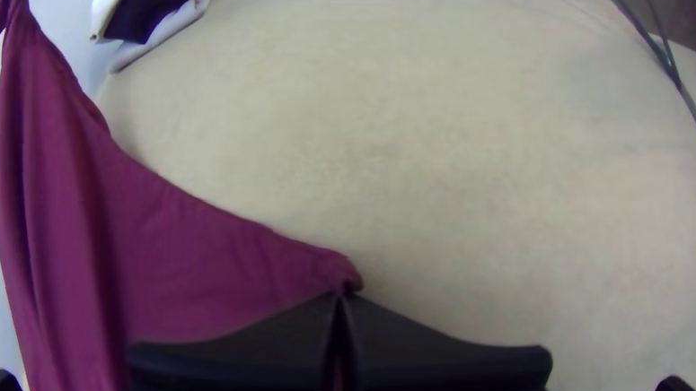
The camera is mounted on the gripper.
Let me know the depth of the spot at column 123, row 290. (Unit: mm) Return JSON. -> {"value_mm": 184}
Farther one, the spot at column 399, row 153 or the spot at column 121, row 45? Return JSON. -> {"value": "spot at column 121, row 45"}
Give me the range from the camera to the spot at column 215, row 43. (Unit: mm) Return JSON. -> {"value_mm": 296}
